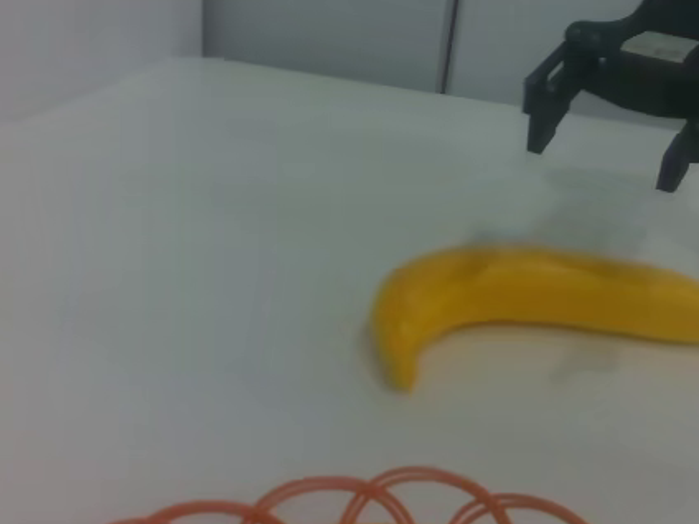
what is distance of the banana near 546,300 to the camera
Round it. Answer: About 0.49 m from the camera.
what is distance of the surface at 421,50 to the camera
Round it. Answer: About 0.93 m from the camera.
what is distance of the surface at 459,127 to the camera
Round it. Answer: About 0.80 m from the camera.
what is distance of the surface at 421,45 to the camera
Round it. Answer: About 0.93 m from the camera.
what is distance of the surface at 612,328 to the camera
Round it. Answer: About 0.50 m from the camera.
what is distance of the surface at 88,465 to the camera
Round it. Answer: About 0.37 m from the camera.
